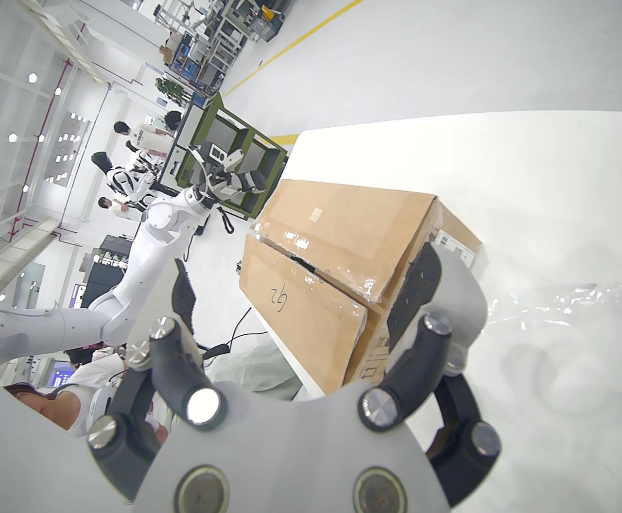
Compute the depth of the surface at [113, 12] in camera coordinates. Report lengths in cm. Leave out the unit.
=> 449
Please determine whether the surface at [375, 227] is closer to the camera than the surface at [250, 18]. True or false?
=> True
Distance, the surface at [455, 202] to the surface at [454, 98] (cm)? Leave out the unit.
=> 104
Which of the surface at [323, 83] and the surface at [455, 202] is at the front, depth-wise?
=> surface at [455, 202]
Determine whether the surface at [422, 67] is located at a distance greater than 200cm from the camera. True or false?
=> False
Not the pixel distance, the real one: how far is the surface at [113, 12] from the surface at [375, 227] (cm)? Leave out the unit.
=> 791
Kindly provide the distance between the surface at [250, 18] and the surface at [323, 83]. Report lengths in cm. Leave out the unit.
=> 325
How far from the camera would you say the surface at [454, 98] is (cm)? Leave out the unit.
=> 102
